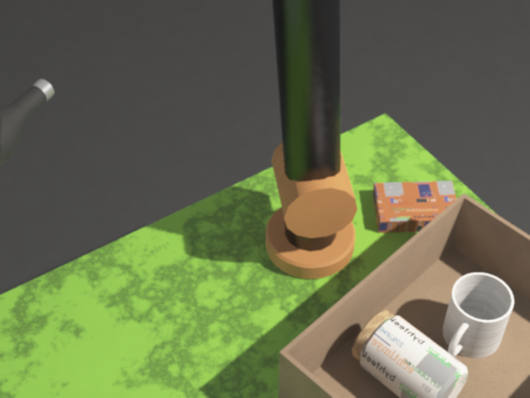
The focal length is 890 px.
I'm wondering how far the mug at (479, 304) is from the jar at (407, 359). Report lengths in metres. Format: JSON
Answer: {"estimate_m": 0.20}
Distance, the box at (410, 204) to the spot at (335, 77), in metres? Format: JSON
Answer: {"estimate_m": 0.38}
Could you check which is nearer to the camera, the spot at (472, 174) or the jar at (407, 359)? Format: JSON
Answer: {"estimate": "jar at (407, 359)"}
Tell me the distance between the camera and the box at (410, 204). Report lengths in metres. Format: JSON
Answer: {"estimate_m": 1.46}
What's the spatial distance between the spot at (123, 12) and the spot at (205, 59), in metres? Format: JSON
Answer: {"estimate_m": 0.39}
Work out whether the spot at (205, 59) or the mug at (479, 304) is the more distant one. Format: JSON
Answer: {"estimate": "spot at (205, 59)"}
